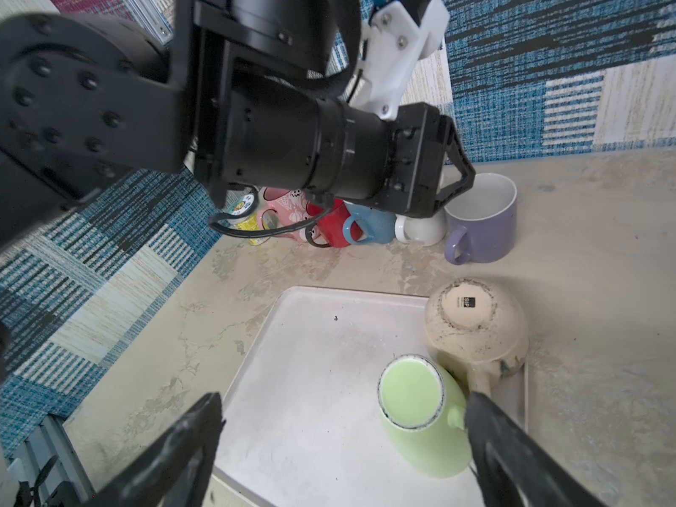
Of the purple mug at pixel (465, 249) and the tray, which lies nearer to the camera? The tray.
Okay, and how long is the purple mug at pixel (465, 249)? 11.6 cm.
Where along the depth axis is the green mug at pixel (421, 398), counting from the camera? 22.7 cm.
